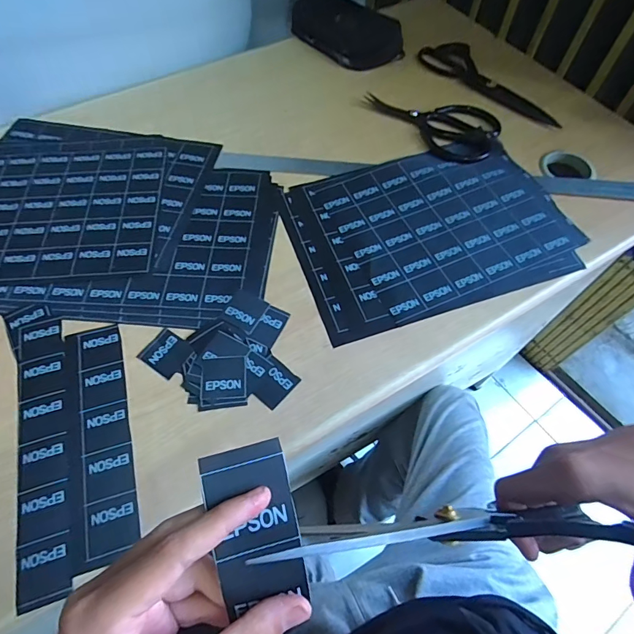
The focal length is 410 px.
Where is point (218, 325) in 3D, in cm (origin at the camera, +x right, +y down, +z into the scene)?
(-9.9, 0.8, 40.7)

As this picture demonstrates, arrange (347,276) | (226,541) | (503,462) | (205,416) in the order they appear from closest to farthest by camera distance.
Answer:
(226,541) < (205,416) < (347,276) < (503,462)

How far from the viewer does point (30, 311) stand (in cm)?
41.5

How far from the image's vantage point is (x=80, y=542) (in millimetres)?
315

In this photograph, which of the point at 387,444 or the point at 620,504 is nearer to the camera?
the point at 620,504

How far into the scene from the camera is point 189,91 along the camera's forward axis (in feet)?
1.90

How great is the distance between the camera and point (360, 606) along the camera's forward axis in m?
0.45

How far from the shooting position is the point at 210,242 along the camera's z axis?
460 millimetres

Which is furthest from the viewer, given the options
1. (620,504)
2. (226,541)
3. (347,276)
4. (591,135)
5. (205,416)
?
(591,135)

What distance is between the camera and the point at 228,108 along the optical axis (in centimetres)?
57.0

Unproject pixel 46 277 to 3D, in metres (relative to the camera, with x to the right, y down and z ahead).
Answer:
(-0.290, -0.042, 0.435)

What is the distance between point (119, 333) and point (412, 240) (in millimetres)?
329

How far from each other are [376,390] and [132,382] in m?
0.23

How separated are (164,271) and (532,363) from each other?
3.648ft

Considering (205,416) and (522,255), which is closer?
(205,416)

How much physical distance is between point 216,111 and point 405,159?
0.888 feet

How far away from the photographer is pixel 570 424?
1.12 metres

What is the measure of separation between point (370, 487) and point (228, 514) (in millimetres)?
711

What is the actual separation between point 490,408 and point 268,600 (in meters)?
1.09

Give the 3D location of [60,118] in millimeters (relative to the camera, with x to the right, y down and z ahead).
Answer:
(-359, -278, 568)

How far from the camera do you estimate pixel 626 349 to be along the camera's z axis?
1250mm

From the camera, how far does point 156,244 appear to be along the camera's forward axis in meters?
0.46

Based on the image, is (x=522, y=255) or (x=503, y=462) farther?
(x=503, y=462)
